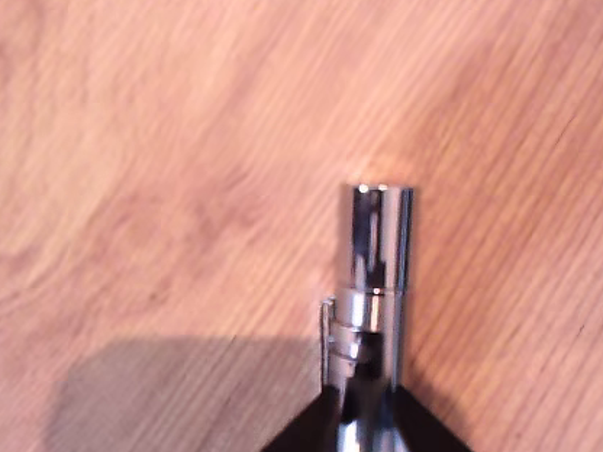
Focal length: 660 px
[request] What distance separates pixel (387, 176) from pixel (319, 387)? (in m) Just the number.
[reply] 0.050
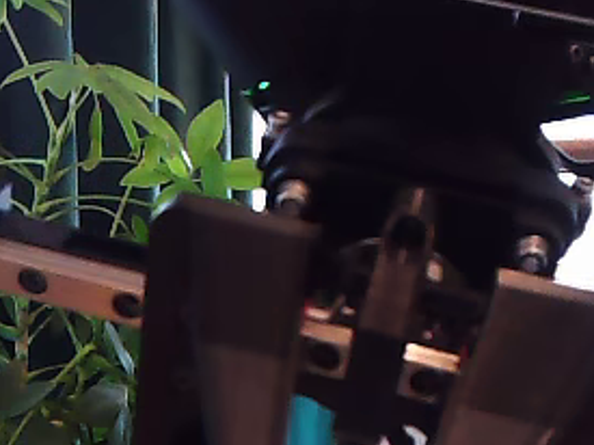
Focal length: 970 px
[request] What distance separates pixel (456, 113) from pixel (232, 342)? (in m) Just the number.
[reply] 0.084
